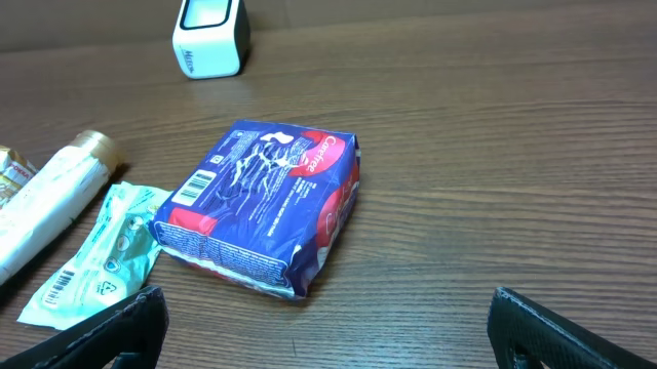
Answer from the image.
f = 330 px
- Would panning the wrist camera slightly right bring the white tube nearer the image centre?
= no
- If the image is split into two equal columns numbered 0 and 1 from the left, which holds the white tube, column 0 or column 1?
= column 0
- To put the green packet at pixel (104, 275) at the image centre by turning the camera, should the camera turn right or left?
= left
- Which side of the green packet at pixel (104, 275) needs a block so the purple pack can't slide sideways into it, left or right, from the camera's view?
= right
